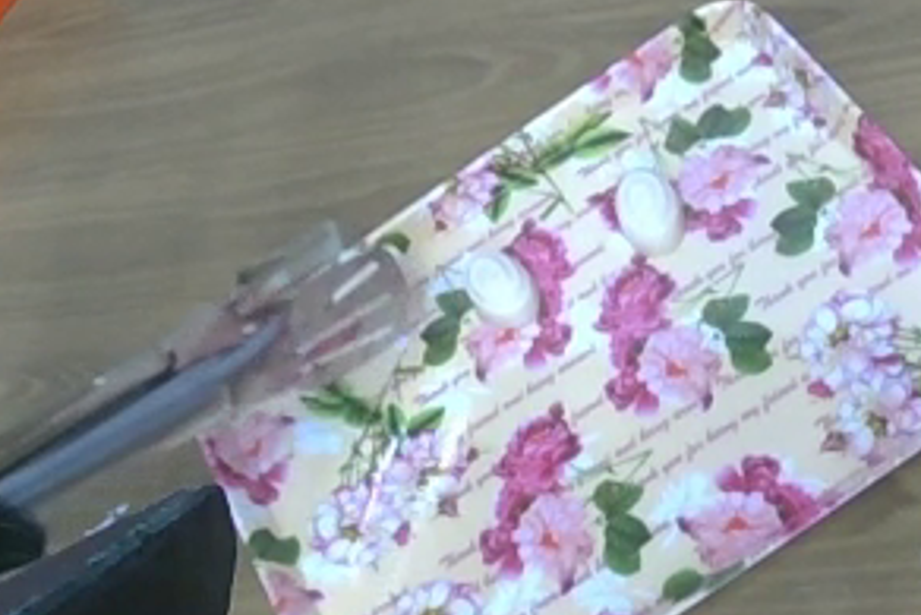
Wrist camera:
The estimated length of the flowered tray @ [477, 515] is 12 inches.
